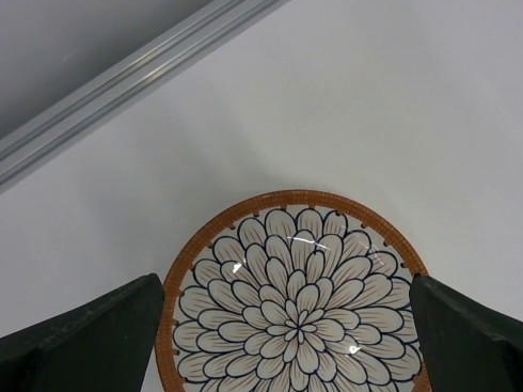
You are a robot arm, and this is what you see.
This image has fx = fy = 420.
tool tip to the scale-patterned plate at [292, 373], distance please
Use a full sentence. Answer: The scale-patterned plate at [292, 373] sits 19.0 cm from the gripper's fingertips.
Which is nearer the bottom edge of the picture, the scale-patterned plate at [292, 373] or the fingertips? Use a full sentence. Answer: The scale-patterned plate at [292, 373] is closer to the bottom edge than the fingertips.
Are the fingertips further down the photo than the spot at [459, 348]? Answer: No.
